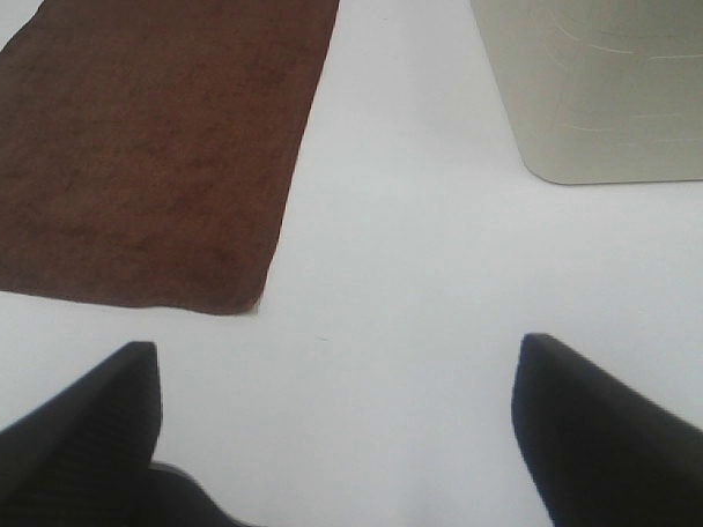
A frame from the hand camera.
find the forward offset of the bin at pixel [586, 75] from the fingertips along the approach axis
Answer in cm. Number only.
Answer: 28.2
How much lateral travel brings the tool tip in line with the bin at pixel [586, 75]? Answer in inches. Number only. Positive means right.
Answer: 6.7
